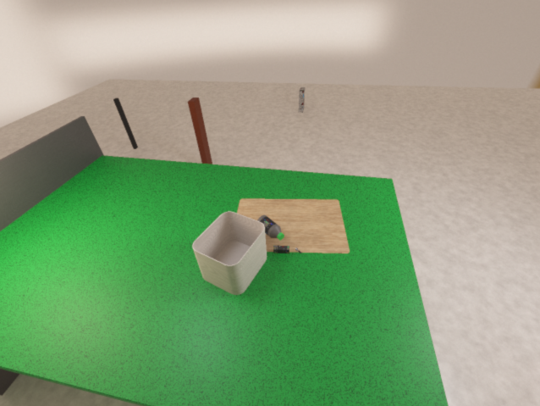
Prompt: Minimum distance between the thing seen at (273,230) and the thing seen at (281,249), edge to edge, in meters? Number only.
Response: 0.029

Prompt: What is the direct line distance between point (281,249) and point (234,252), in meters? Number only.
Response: 0.194

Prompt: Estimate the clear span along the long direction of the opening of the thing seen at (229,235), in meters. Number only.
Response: 0.212

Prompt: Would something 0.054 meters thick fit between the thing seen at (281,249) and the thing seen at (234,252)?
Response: nope

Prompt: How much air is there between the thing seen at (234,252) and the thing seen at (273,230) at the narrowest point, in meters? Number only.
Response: 0.066

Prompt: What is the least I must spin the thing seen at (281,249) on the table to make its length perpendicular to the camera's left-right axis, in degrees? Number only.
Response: 83

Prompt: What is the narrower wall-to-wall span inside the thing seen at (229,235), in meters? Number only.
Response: 0.183

